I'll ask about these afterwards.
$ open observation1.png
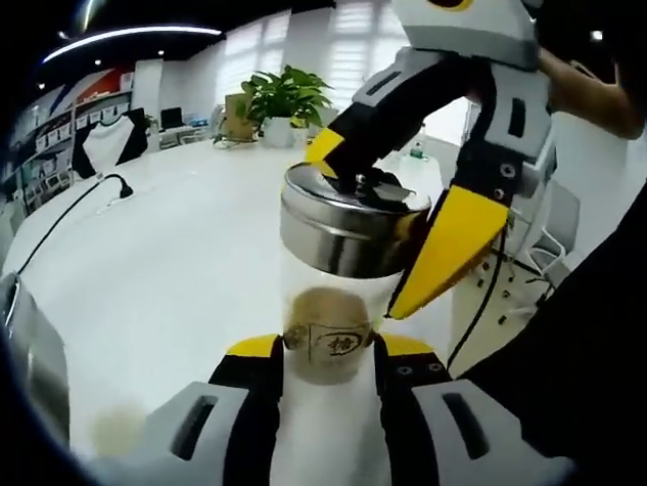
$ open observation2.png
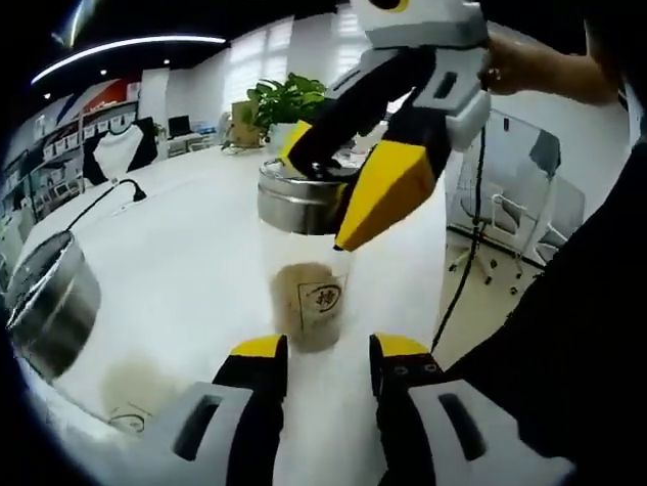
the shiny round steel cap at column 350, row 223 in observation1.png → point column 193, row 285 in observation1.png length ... 176 mm
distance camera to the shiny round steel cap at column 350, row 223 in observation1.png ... 60 mm
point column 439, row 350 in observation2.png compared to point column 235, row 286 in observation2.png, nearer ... point column 235, row 286 in observation2.png
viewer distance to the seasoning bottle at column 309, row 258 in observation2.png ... 101 mm
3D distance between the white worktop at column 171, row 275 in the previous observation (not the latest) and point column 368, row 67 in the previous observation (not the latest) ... 2569 mm
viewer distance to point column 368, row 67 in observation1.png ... 1726 mm
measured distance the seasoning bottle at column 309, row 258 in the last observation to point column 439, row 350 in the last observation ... 1219 mm
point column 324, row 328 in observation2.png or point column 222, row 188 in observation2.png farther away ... point column 222, row 188 in observation2.png
